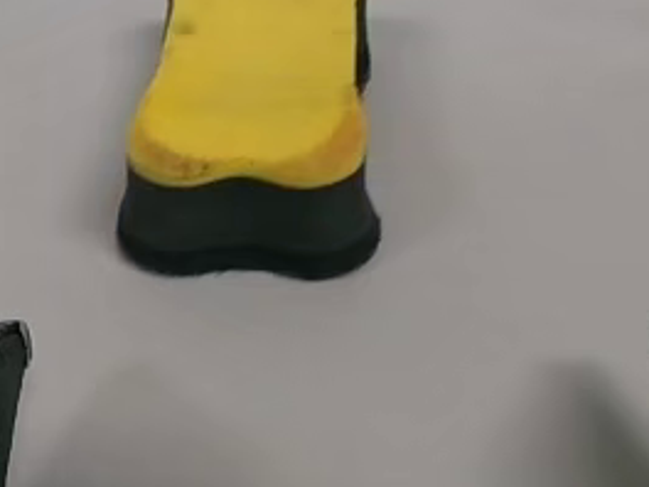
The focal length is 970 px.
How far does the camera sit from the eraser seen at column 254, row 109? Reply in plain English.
The eraser seen at column 254, row 109 lies at roughly 13.0 cm from the camera.
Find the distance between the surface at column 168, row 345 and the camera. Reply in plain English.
The distance between the lens and the surface at column 168, row 345 is 12.4 cm.
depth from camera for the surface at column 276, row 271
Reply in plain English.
The surface at column 276, row 271 appears at a camera distance of 13.4 cm.
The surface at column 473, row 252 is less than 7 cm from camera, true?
no
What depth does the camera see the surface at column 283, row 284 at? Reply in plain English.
Seen from the camera, the surface at column 283, row 284 lies at a depth of 13.4 cm.
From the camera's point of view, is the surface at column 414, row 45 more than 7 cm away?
yes
